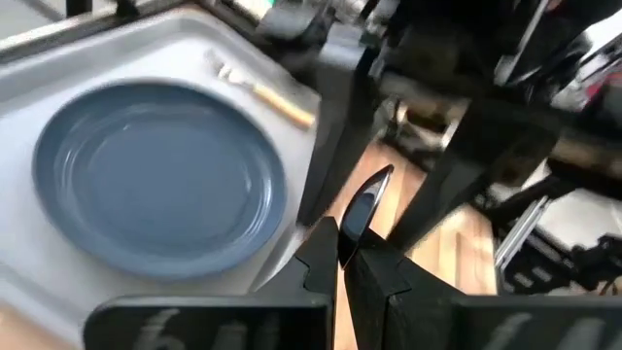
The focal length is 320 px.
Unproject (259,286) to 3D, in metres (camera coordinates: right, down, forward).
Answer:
(-0.058, 0.118, 0.342)

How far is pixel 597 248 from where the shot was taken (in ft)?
2.18

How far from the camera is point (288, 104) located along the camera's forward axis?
525 mm

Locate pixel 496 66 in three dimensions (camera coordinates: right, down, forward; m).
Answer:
(0.077, -0.046, 0.130)

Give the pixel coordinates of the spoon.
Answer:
(364,198)

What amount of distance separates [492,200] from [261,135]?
19.61 inches

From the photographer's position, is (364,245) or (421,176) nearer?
(364,245)

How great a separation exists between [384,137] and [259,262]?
361mm

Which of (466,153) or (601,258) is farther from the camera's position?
(601,258)

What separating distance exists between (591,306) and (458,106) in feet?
0.40

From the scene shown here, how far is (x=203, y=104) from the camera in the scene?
1.409 ft

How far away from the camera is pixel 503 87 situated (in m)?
0.13

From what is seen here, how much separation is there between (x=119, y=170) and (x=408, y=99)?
1.039 ft

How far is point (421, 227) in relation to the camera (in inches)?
4.91

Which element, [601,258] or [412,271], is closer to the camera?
[412,271]

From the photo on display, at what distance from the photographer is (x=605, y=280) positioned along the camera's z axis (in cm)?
65.5

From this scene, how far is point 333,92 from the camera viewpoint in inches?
5.78

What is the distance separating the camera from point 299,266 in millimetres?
68

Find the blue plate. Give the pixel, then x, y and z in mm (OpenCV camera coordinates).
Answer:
(155, 185), at (-175, 9, 349)
